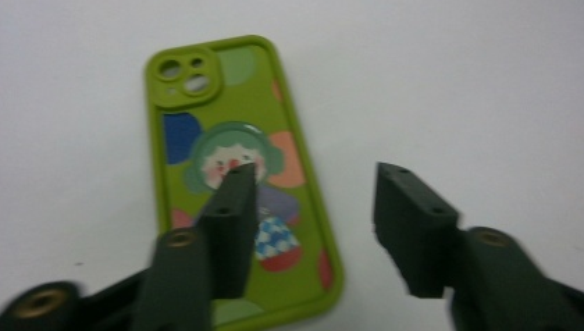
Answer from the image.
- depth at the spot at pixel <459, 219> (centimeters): 7
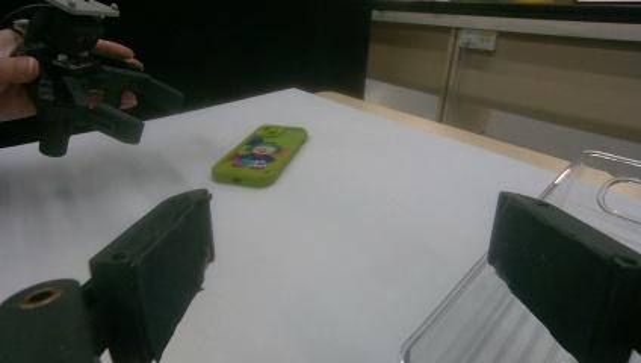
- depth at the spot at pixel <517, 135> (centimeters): 159
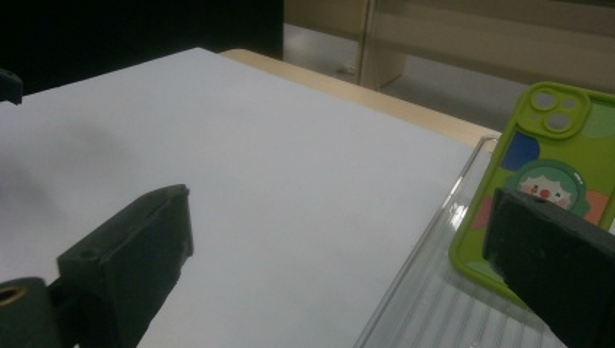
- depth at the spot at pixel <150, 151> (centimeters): 34
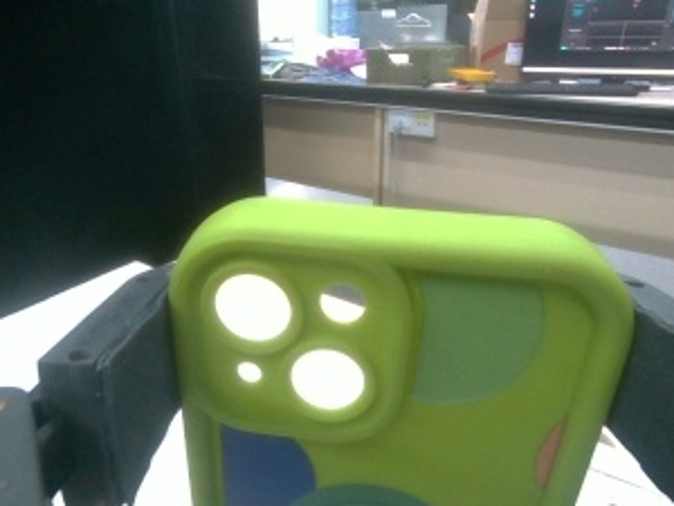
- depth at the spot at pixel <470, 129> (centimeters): 158
